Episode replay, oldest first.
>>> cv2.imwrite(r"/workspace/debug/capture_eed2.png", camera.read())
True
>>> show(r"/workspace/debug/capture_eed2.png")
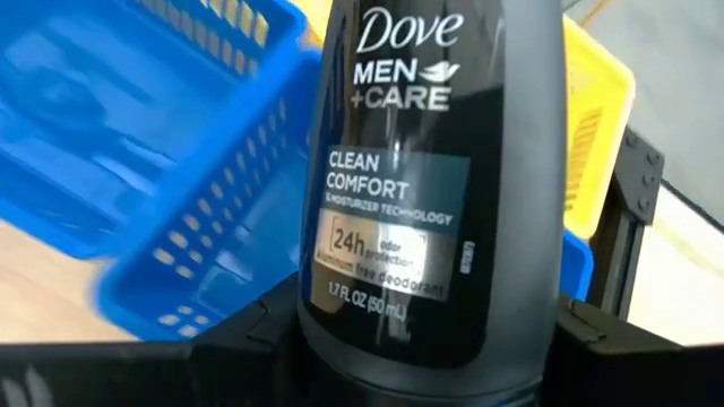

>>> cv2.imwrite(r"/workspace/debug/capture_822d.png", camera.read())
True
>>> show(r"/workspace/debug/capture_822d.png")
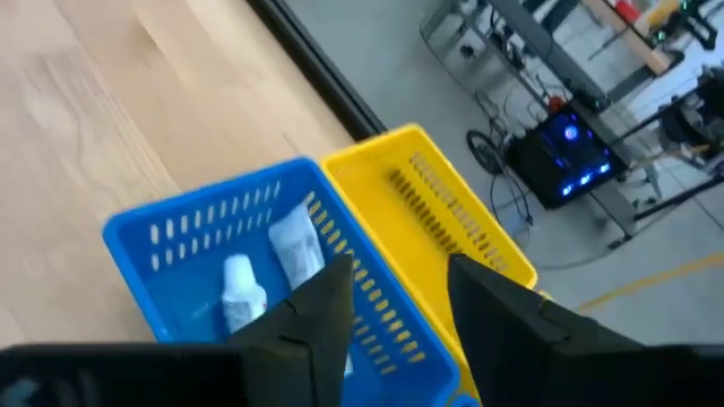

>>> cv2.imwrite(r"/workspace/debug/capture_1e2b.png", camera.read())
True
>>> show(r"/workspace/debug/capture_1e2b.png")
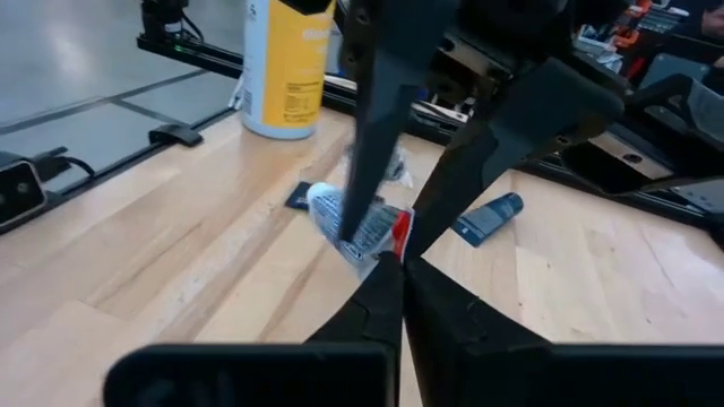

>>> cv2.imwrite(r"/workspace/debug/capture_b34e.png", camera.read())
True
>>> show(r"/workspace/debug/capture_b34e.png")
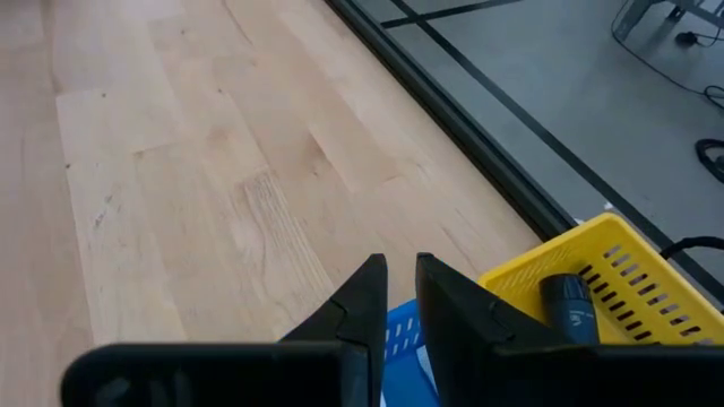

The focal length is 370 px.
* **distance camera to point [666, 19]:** 91.3 in.
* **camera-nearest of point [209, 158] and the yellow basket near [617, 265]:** The yellow basket near [617, 265].
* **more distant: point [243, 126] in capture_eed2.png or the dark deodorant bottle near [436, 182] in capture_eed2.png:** Point [243, 126] in capture_eed2.png.
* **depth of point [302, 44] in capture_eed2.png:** 5.4 in.
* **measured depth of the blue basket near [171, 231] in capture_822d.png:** 6.9 in.
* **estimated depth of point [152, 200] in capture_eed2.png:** 4.4 in.
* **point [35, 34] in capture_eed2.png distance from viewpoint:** 6.4 in.
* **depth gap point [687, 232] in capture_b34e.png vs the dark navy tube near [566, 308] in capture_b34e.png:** 44.3 in.
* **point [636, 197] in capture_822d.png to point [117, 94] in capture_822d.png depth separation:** 94.4 in.
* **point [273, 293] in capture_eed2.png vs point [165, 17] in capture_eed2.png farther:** Point [165, 17] in capture_eed2.png.
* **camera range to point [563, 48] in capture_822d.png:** 88.6 in.
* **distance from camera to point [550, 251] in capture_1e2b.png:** 16.6 in.
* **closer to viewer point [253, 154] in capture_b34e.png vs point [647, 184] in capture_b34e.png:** Point [253, 154] in capture_b34e.png.
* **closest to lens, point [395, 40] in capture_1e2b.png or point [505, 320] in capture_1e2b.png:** Point [505, 320] in capture_1e2b.png.
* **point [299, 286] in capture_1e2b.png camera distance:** 12.0 in.
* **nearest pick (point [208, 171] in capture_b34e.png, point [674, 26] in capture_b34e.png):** Point [208, 171] in capture_b34e.png.
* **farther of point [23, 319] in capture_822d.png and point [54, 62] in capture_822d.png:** Point [54, 62] in capture_822d.png.
